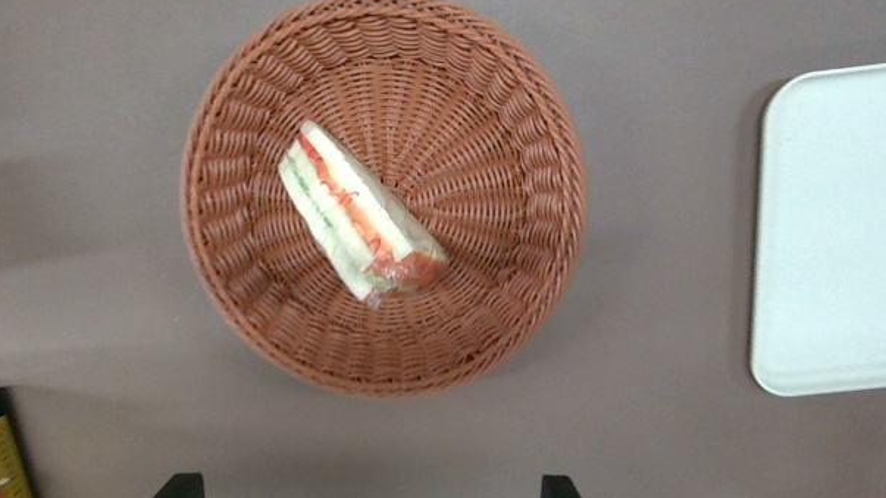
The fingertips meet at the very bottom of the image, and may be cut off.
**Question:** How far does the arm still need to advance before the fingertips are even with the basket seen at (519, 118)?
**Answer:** about 27.8 cm

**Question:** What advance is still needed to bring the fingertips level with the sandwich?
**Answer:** about 21.4 cm

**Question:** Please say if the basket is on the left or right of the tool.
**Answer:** right

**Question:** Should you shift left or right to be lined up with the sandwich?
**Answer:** left

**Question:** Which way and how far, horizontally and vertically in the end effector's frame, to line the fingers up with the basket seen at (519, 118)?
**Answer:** right 8.6 cm, up 14.1 cm

